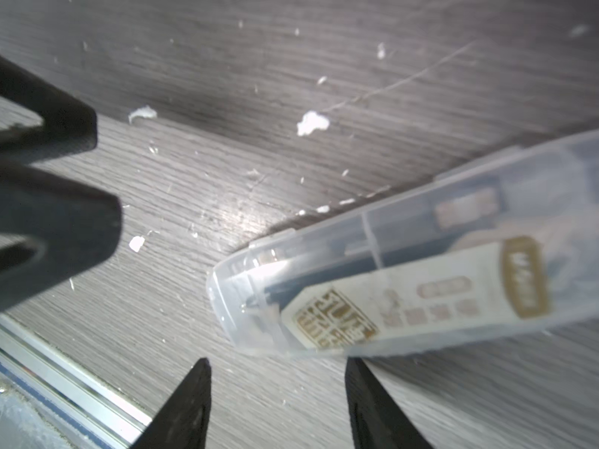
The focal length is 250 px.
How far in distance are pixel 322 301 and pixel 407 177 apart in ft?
0.149

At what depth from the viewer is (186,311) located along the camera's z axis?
128 mm

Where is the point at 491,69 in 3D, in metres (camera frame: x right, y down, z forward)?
(0.050, -0.038, 0.069)

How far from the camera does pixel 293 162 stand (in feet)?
0.297

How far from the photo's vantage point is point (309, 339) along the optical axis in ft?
0.290

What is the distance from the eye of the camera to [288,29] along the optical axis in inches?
3.13

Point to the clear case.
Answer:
(442, 280)

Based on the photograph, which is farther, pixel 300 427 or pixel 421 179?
pixel 300 427

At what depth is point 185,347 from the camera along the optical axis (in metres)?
0.136

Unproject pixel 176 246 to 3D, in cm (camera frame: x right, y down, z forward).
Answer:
(-6.0, 1.0, 11.8)

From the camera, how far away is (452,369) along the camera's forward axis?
94mm

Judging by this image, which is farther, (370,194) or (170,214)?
(170,214)

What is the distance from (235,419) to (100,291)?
0.351ft

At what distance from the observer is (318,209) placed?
3.64 inches

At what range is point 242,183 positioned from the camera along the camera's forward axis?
0.324 ft

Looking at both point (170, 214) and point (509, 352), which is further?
point (170, 214)

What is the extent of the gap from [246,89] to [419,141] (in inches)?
2.33

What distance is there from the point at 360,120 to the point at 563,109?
4.8 centimetres
